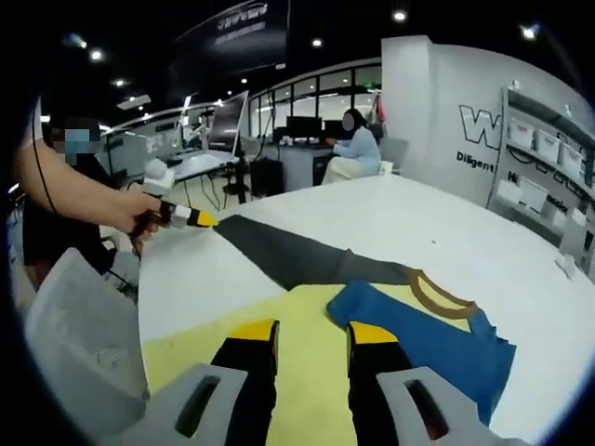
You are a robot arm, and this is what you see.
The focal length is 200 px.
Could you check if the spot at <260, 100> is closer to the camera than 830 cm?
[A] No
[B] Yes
[B] Yes
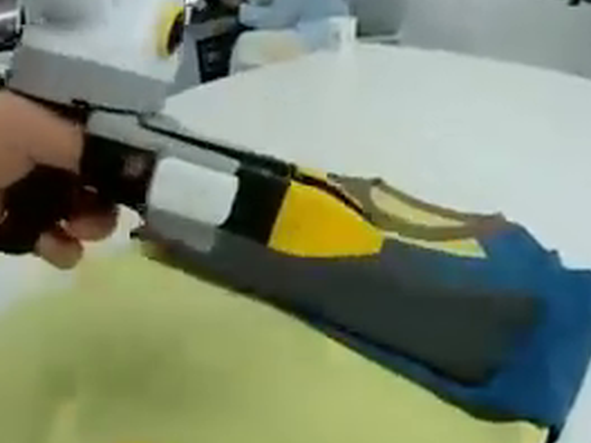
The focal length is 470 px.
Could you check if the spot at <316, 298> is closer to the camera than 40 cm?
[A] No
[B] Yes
[B] Yes
